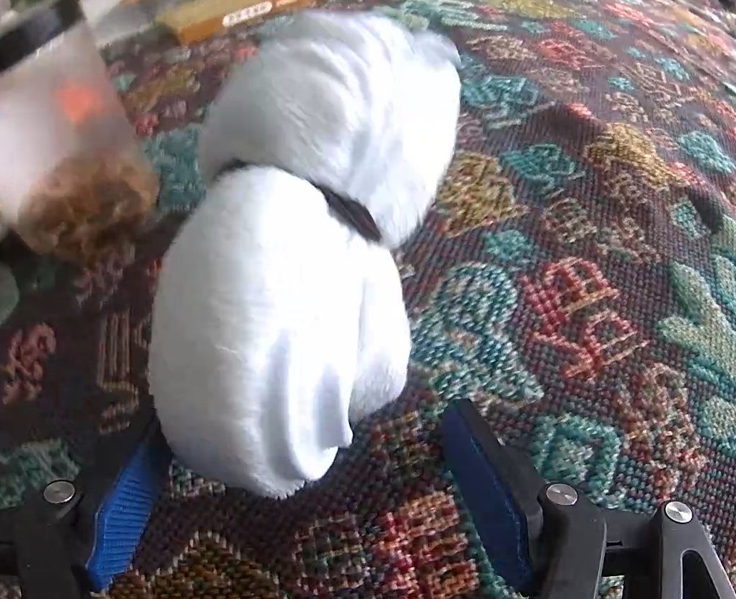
- camera to the spot at pixel (138, 21) longer than camera to the white towel roll at (303, 271)?
- yes
- how far apart the spot at pixel (220, 21) and the white towel roll at (303, 271)
- 40.5 cm
- Taking depth into account, what's the distance between the spot at pixel (665, 319) and the spot at pixel (138, 21)?
- 284.1 cm
- Which would the camera see as farther away: the spot at pixel (665, 319) or the spot at pixel (125, 26)?
- the spot at pixel (125, 26)
